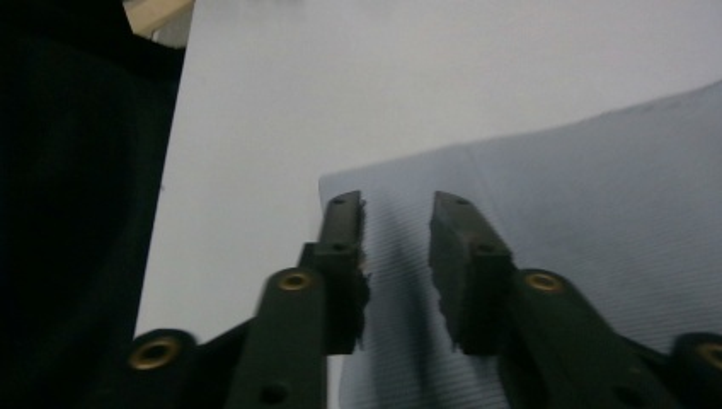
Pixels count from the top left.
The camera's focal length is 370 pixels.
Of the cloth located at (595, 196) and pixel (286, 358), the one in front from the camera's view is pixel (286, 358).
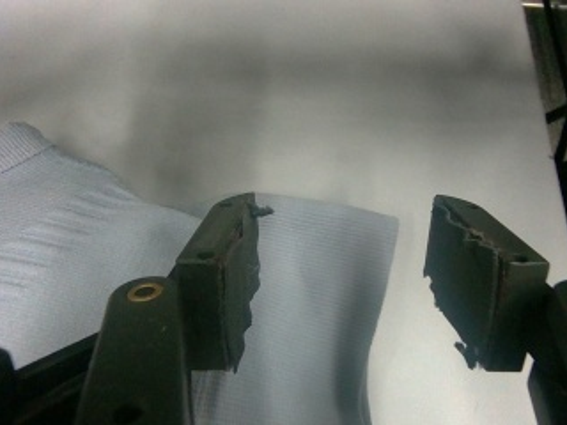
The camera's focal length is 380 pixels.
Of pixel (484, 20) and the cloth located at (39, 257), the one in front from the camera's view is the cloth located at (39, 257).
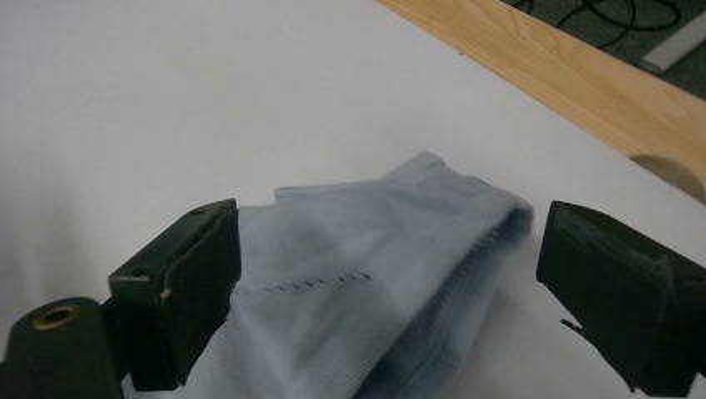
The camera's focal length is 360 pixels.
Of pixel (45, 125) and pixel (571, 261), the one in front from the camera's view is pixel (571, 261).
